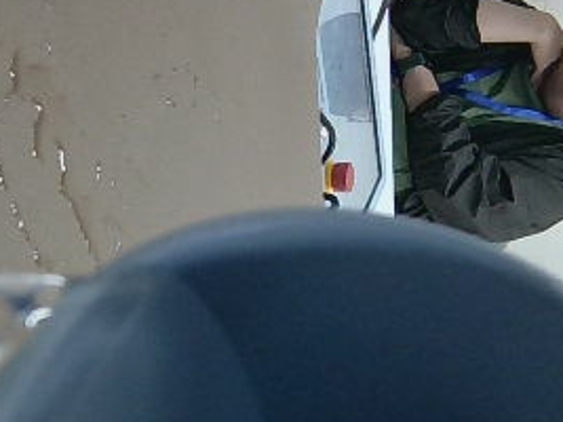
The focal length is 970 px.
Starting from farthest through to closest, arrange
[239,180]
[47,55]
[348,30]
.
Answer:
[348,30], [239,180], [47,55]

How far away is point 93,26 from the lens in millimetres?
343

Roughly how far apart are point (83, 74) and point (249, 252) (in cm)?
19.3

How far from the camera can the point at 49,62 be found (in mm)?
316

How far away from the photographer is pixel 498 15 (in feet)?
5.837

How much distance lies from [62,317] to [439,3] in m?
1.656

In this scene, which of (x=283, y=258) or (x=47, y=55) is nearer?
(x=283, y=258)

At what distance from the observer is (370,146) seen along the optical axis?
107.9cm

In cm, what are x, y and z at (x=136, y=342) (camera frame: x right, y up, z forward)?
(-2.5, -2.2, 16.5)

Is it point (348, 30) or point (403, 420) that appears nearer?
point (403, 420)

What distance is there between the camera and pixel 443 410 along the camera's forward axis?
6.49 inches

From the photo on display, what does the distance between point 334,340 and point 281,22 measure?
394 mm

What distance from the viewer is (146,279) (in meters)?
0.164

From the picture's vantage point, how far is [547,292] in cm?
15.7

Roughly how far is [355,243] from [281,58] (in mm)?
394

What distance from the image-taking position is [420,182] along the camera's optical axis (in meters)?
1.759

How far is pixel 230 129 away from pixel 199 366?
312 mm

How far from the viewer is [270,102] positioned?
1.743 feet

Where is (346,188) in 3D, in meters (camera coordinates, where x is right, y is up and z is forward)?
(0.060, 0.021, 0.915)

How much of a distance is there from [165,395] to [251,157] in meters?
0.343

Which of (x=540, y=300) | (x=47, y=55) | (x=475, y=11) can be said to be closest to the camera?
(x=540, y=300)

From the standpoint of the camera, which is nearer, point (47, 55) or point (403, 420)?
point (403, 420)

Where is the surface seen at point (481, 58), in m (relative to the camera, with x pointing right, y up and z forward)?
(0.366, 0.282, 1.835)
